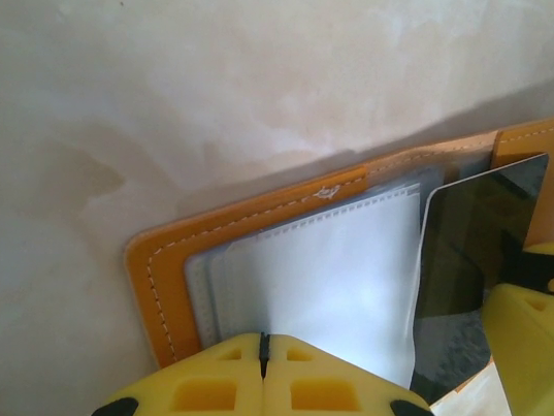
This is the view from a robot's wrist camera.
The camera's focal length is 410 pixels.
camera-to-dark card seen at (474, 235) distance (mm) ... 123
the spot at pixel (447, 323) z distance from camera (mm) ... 135
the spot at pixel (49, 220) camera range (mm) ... 68
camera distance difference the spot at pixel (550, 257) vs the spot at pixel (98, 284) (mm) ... 61
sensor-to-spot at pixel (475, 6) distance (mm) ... 106
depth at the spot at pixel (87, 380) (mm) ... 81
